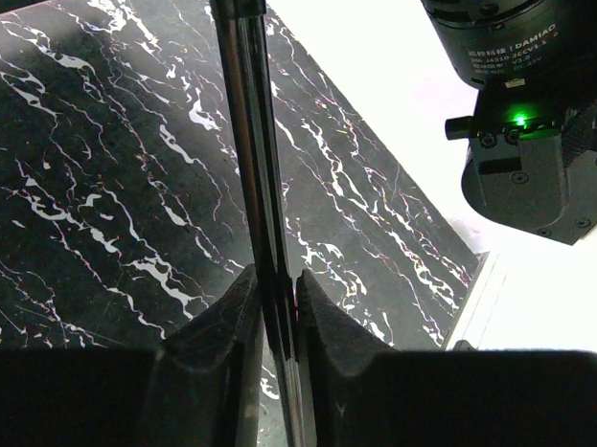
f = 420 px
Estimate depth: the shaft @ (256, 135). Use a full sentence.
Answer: The estimated depth of the shaft @ (256, 135) from the camera is 97 mm.
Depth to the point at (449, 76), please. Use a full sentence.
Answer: From where the picture was taken, the point at (449, 76) is about 560 mm away.
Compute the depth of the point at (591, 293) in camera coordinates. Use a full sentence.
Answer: The scene depth at the point at (591, 293) is 641 mm.
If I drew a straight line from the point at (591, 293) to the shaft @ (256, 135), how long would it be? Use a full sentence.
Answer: From the point at (591, 293) to the shaft @ (256, 135) it is 723 mm.
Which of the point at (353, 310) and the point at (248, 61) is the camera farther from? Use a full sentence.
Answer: From the camera's viewpoint, the farther of the point at (353, 310) and the point at (248, 61) is the point at (353, 310).
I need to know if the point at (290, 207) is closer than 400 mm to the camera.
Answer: no
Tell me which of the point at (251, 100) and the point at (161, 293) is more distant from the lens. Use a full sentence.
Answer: Comparing the point at (251, 100) with the point at (161, 293), the object at greater depth is the point at (161, 293).
